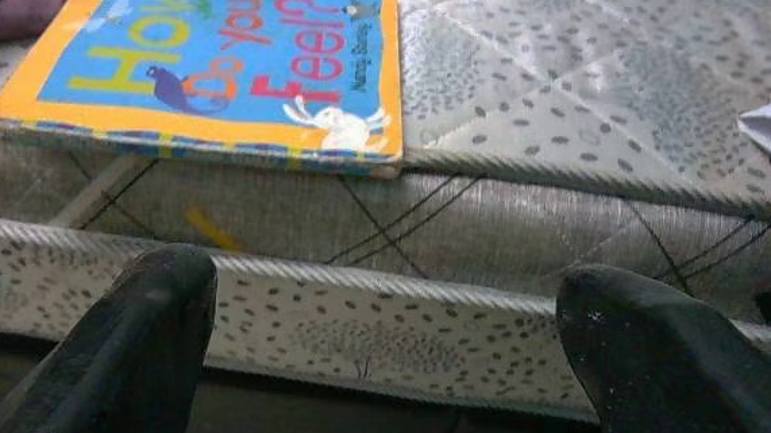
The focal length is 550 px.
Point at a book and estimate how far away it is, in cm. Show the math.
Pixel: (208, 62)
Edge pixels: (40, 38), (400, 82)
Size in the image = sqrt((400 - 40)^2 + (82 - 38)^2) = 363 px
True size ≈ 18.7 cm
Distance = focal length * true size / size in the image = 550 * 18.7 / 363 = 28.3 cm
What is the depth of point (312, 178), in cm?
25.7
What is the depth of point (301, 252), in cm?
28.5
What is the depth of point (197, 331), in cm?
8.9
